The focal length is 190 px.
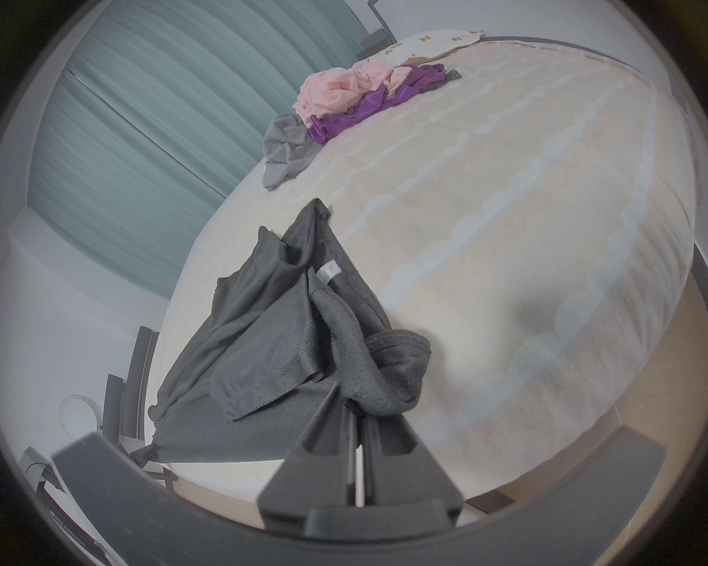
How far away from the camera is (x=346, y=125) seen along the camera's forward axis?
0.333 metres

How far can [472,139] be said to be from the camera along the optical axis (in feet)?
0.447

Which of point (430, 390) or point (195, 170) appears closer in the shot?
point (430, 390)

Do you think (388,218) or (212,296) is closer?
(388,218)

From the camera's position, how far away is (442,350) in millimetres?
85

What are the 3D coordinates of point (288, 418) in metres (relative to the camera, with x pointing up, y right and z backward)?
(-0.088, -0.042, -0.105)

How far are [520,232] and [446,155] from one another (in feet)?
0.355

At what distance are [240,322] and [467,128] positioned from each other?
310 millimetres

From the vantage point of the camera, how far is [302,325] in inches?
4.85

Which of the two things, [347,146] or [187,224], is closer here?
[347,146]

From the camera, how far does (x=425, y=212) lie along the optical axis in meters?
0.131

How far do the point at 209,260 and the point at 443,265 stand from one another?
620mm

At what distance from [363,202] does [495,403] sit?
183mm

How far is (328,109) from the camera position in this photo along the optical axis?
30.5 cm

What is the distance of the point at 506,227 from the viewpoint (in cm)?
9.2

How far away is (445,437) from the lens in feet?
0.214

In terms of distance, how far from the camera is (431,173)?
5.77 inches

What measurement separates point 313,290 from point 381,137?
24.5 cm

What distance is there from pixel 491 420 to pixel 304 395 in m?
0.102

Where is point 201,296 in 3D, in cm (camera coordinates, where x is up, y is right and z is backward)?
(-3.2, -35.8, -37.5)

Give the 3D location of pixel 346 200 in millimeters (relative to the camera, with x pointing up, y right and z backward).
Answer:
(89, -8, -197)

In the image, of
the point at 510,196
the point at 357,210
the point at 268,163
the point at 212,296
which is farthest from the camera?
the point at 268,163

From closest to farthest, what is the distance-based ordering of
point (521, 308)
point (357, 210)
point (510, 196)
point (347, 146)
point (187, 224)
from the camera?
1. point (521, 308)
2. point (510, 196)
3. point (357, 210)
4. point (347, 146)
5. point (187, 224)
